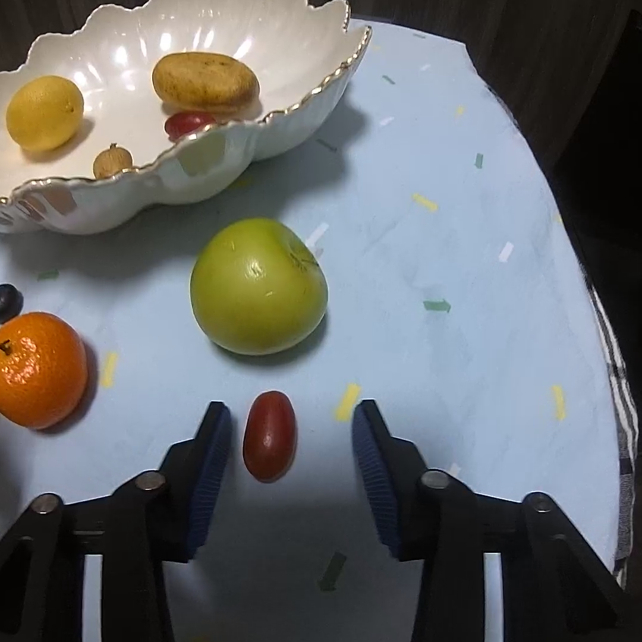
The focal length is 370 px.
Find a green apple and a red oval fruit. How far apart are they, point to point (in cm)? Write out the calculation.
Green apple: at (257, 284), depth ≈ 11.1 cm
Red oval fruit: at (271, 424), depth ≈ 11.8 cm
Gap in the image plane ≈ 4.5 cm
Depth gap = 11.8 - 11.1 = 0.7 cm
Straight-line distance = √(gap in the image plane² + depth gap²) = √(4.5² + 0.7²) = 4.6 cm
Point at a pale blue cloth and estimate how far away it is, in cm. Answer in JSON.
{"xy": [462, 381], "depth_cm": 13.4}
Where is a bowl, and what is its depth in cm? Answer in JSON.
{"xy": [304, 53], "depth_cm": 20.2}
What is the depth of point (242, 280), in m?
0.111
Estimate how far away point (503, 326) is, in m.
0.144
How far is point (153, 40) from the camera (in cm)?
23.4
